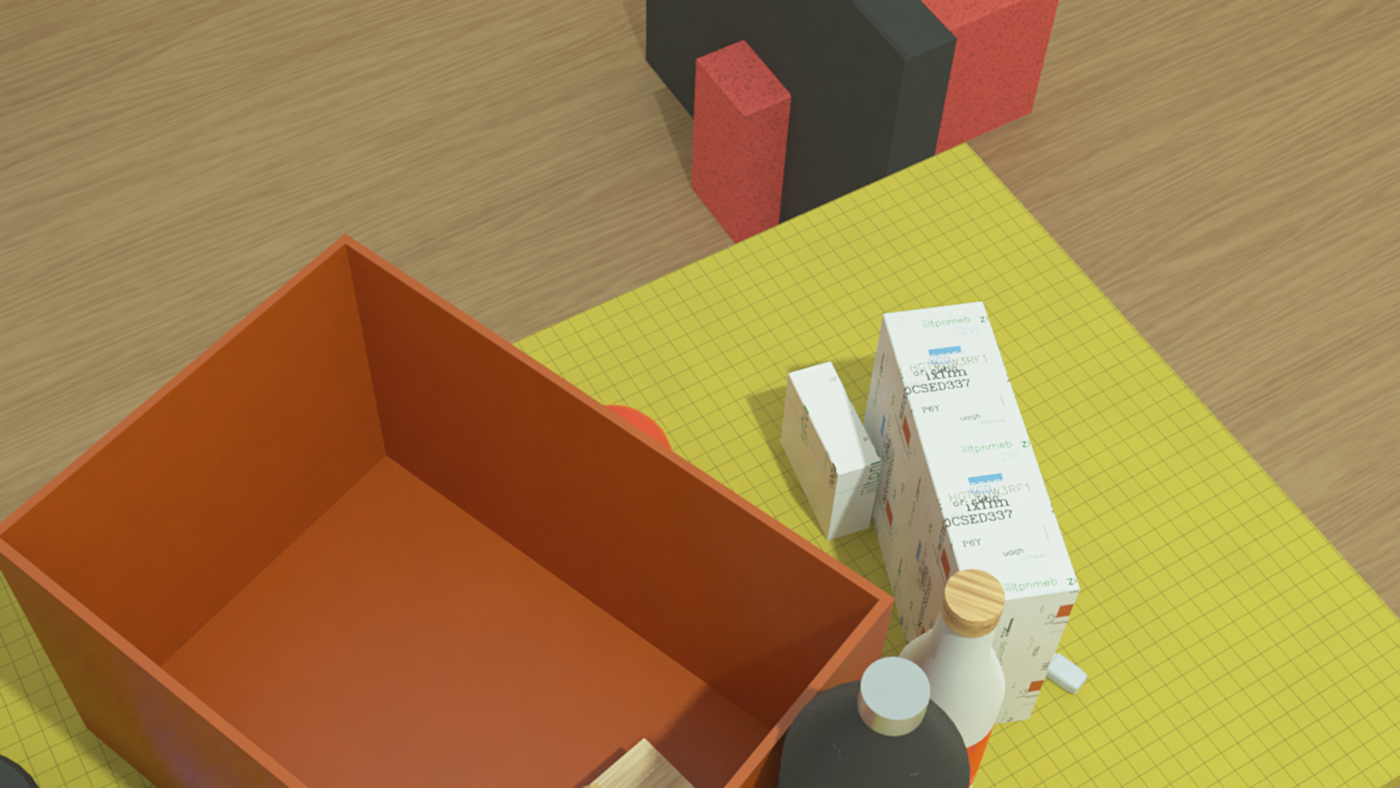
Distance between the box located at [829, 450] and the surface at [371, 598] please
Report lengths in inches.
11.9 in
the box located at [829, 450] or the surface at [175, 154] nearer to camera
the box located at [829, 450]
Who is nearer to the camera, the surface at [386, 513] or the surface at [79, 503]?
the surface at [79, 503]
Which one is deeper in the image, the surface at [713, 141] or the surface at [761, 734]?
the surface at [713, 141]
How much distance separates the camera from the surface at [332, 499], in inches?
47.6 in
